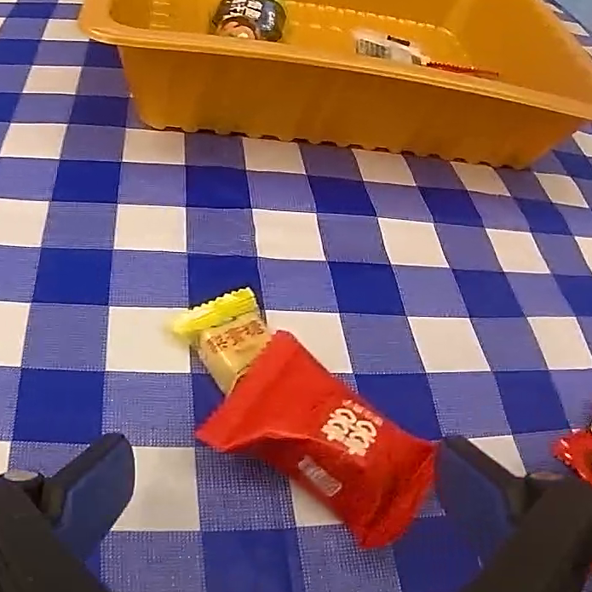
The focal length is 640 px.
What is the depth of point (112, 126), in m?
0.29
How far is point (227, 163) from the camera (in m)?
0.28
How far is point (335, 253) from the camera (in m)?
0.26
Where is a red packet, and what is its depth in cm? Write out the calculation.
Pixel: (322, 442)
Edges: (235, 380), (416, 515)
Apparent size = √((416 - 235)² + (515 - 380)²) = 226 px
True size ≈ 6.5 cm
Distance from the camera = focal length × true size / apparent size = 640 × 6.5 / 226 = 18.4 cm
